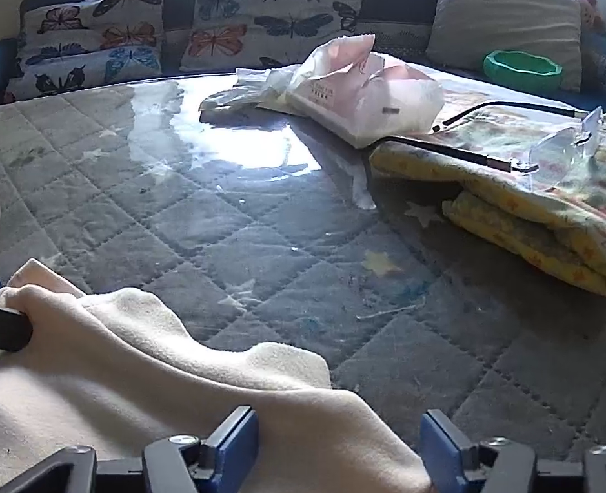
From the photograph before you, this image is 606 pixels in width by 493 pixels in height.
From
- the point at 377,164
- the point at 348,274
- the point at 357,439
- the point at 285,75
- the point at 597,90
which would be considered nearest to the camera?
the point at 357,439

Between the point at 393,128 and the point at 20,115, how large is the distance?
1.408ft

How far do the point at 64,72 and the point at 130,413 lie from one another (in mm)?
1696

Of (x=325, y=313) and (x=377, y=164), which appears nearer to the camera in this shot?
(x=325, y=313)

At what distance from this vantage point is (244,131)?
0.398 meters

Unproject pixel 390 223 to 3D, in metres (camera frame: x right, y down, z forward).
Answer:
(0.053, -0.014, 0.291)

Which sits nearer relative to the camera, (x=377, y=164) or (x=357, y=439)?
(x=357, y=439)

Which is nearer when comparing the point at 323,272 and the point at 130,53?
the point at 323,272

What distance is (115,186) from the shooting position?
1.096 feet

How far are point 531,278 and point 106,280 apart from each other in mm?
240

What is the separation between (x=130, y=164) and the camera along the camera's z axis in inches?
14.17

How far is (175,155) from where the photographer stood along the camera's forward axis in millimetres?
368

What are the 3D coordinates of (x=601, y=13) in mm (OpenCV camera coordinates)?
(1319, -1119, 1689)

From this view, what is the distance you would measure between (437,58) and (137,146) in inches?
60.97

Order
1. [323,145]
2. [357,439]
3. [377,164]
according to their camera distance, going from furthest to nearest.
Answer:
1. [323,145]
2. [377,164]
3. [357,439]

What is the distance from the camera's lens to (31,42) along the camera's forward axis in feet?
5.119

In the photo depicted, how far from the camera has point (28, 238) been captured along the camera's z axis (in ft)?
0.950

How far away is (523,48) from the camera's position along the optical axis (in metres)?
1.541

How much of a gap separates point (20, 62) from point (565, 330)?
1956mm

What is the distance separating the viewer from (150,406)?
0.166 m

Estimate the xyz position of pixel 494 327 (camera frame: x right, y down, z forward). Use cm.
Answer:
(9.5, 3.9, 22.3)

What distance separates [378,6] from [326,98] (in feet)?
5.049

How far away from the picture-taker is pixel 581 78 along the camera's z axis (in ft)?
5.099
